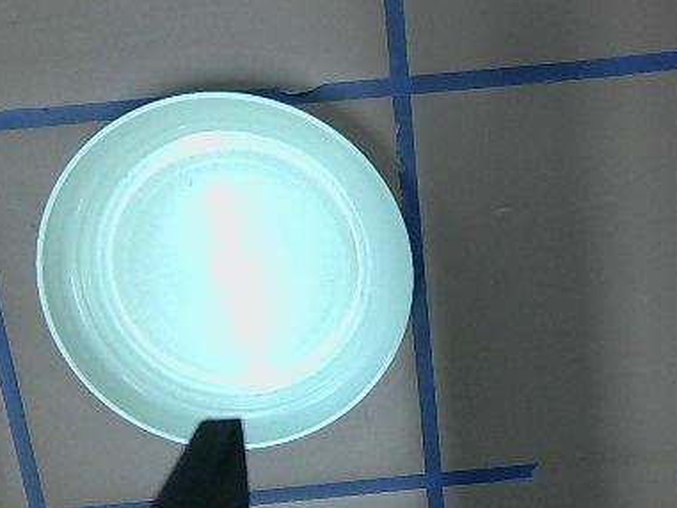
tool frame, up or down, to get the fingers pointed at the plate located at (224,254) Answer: down
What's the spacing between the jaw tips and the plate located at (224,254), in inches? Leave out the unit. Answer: 12.8
